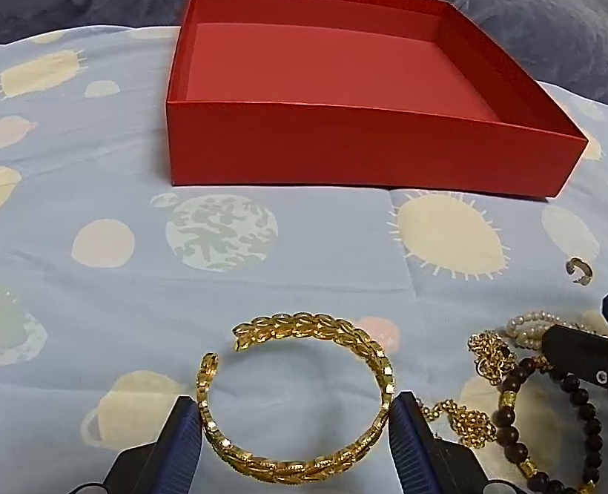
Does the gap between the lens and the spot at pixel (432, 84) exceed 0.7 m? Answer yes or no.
No.
